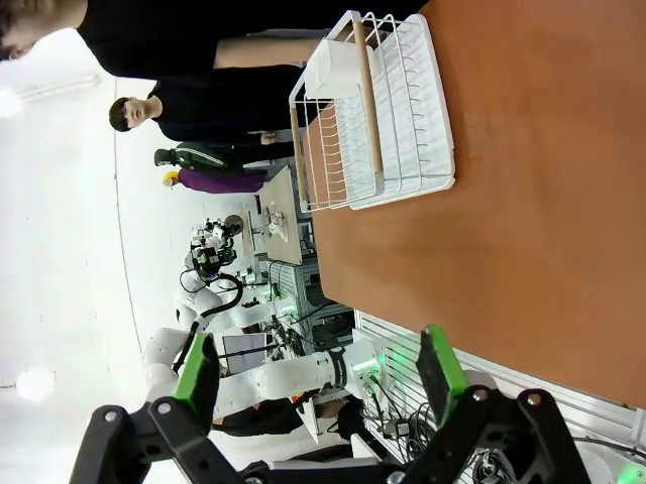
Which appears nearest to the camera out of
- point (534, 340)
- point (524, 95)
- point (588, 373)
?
point (588, 373)

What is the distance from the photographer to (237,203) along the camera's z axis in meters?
3.43

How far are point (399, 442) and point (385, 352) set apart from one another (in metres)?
0.28

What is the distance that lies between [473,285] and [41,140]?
399.8cm

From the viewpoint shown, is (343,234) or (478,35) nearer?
(478,35)

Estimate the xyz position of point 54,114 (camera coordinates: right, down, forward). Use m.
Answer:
(-2.768, -1.384, 2.838)

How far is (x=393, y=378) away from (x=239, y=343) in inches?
66.76

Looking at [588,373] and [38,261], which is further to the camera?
[38,261]

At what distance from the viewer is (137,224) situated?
122.95 inches

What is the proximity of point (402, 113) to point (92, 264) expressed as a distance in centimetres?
330.1

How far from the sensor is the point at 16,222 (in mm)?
2706

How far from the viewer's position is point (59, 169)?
2.87 meters

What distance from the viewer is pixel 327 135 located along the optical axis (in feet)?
3.60

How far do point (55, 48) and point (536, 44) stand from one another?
12.633ft

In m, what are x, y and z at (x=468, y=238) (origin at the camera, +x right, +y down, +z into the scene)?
(0.233, -0.017, 0.557)

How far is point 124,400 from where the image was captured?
3.02 metres

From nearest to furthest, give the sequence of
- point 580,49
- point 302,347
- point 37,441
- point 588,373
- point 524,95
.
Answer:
point 580,49 < point 588,373 < point 524,95 < point 302,347 < point 37,441

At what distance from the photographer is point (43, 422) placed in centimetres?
270.2

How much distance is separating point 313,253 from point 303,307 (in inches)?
12.02

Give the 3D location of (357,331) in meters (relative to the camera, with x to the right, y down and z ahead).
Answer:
(0.115, 0.277, 1.210)

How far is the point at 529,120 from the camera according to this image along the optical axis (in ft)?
1.30

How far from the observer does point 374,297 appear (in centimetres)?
94.5

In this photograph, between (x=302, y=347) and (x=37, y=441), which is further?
(x=37, y=441)
